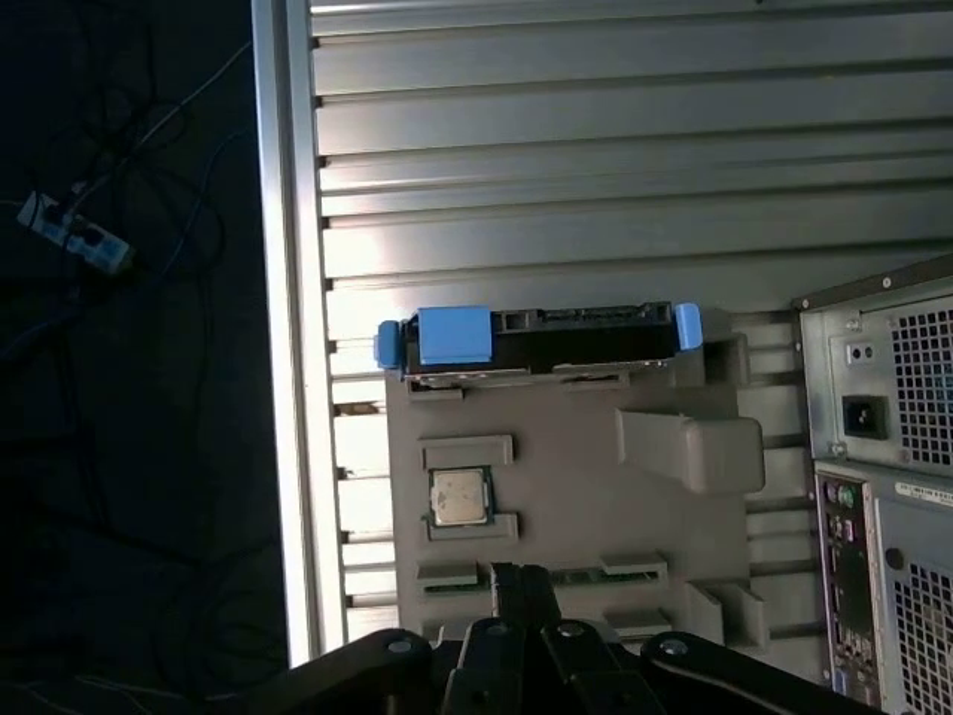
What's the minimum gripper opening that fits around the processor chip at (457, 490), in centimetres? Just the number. 3.4
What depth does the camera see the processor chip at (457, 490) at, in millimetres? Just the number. 355
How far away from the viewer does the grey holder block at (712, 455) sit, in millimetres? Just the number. 226
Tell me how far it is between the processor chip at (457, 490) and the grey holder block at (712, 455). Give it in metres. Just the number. 0.169
